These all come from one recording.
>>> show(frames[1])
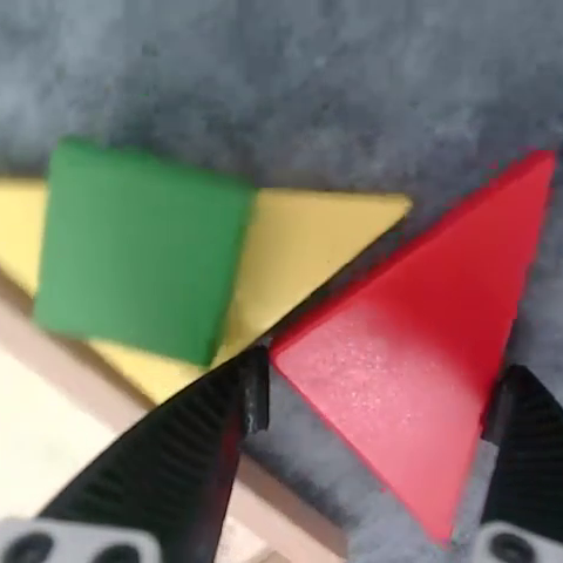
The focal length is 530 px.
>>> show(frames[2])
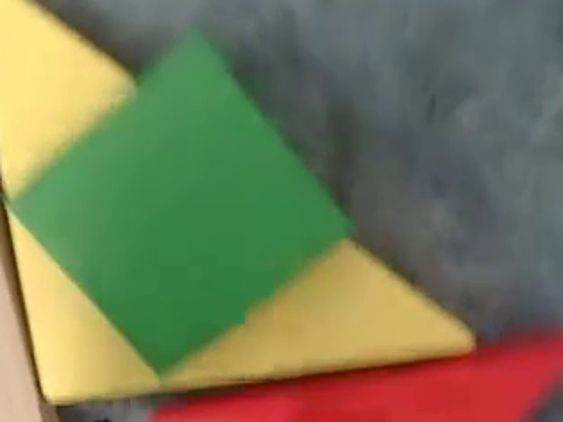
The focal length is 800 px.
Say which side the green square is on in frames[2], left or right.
Left.
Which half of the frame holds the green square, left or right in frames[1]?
Left.
